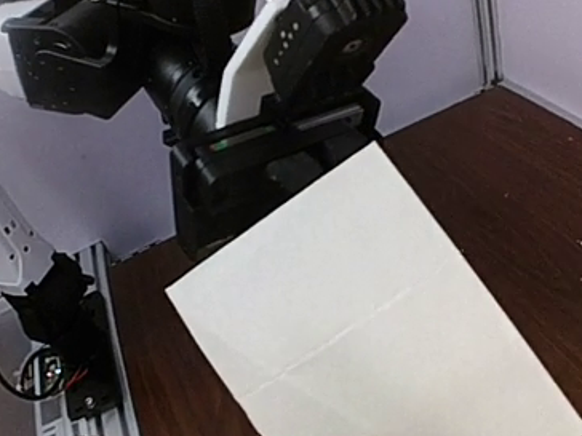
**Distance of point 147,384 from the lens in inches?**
approx. 22.8 inches

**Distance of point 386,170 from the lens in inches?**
approx. 7.1 inches

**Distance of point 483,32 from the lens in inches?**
approx. 33.5 inches

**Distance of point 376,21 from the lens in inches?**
approx. 6.4 inches

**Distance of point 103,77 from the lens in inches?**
approx. 10.5 inches

